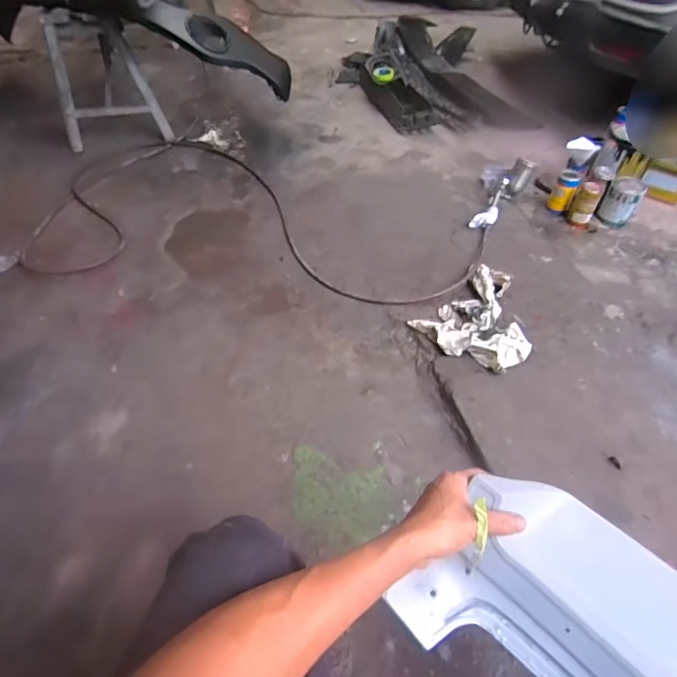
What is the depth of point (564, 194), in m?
1.49
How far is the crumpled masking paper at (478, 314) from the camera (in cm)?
121.3
